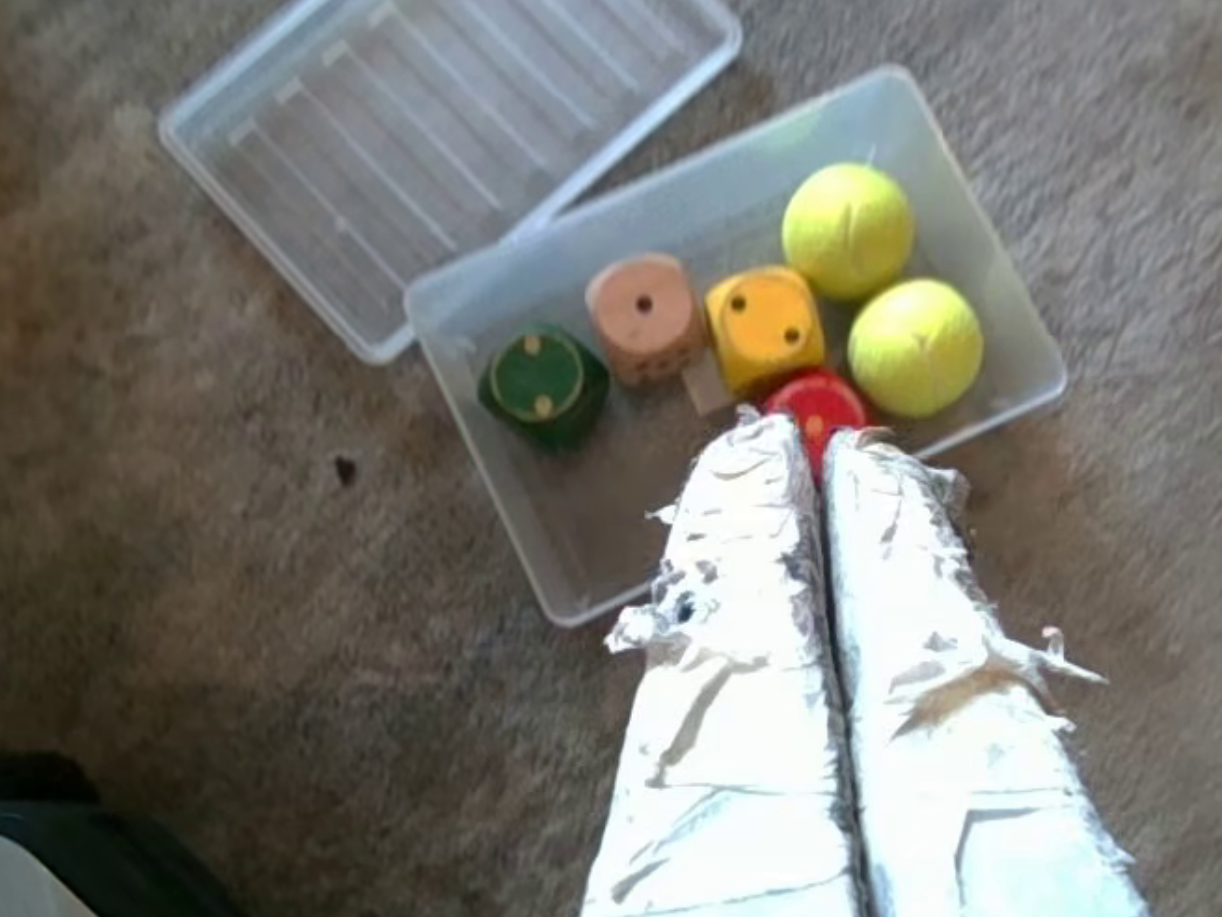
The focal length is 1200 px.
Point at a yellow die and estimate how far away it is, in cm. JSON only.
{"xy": [757, 308], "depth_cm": 58.7}
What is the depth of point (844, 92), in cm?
57.6
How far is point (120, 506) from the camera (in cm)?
63.2
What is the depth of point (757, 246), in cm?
62.4
